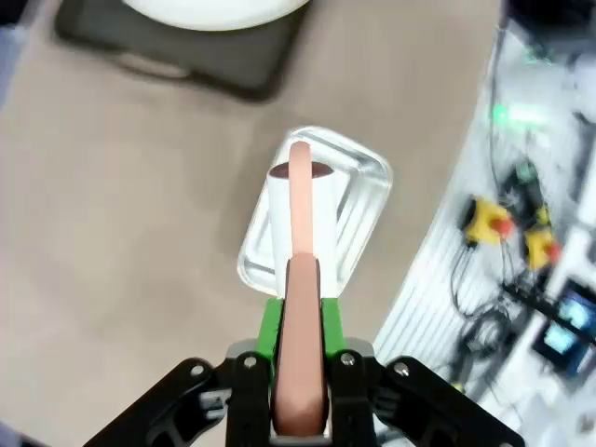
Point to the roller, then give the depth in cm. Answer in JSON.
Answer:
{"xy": [300, 219], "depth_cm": 17.8}

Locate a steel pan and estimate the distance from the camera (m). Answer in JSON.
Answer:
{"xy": [372, 174], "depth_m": 0.388}

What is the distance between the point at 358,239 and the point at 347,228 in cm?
2.8

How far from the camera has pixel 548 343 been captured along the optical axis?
747 millimetres

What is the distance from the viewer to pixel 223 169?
1.227ft

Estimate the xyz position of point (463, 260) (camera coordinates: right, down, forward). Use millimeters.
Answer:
(361, 68, 673)

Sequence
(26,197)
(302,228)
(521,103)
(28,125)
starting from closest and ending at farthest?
(302,228), (28,125), (26,197), (521,103)

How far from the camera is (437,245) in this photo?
25.57 inches

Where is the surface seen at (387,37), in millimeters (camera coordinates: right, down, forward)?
(115, -241, 370)

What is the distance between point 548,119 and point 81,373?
0.94m

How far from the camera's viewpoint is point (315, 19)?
0.35 metres

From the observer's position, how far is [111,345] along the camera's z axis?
15.73 inches

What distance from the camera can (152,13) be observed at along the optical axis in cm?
28.1

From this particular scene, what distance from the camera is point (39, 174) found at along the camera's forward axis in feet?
1.05

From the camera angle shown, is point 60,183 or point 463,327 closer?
point 60,183

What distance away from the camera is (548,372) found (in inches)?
33.98

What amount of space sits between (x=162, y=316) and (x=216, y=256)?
11.1cm

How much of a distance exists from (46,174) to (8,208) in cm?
7.7

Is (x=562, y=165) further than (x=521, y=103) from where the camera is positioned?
Yes
